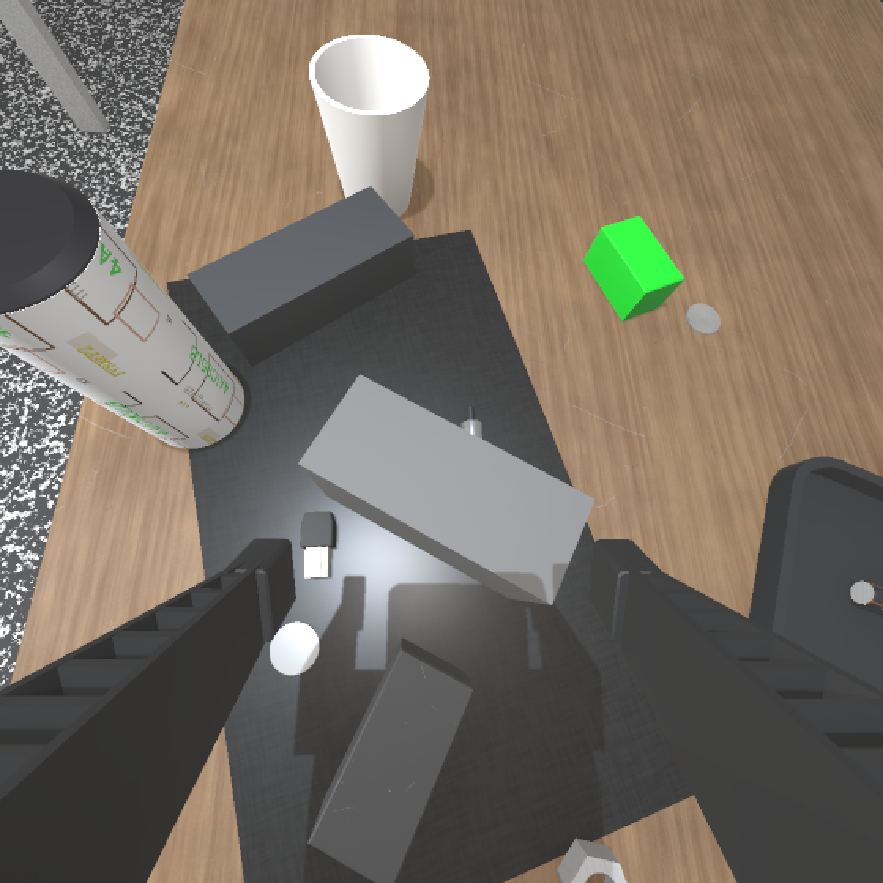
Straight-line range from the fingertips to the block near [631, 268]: 24.7 centimeters.
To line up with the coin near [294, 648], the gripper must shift left.
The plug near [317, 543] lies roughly 12.3 centimeters from the fingertips.
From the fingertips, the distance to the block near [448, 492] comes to 6.2 centimeters.
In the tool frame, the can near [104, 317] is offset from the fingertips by 11.1 centimeters to the left, 6.8 centimeters up and 4.2 centimeters forward.
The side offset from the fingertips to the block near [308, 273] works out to 7.7 centimeters to the left.
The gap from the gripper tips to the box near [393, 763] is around 11.2 centimeters.
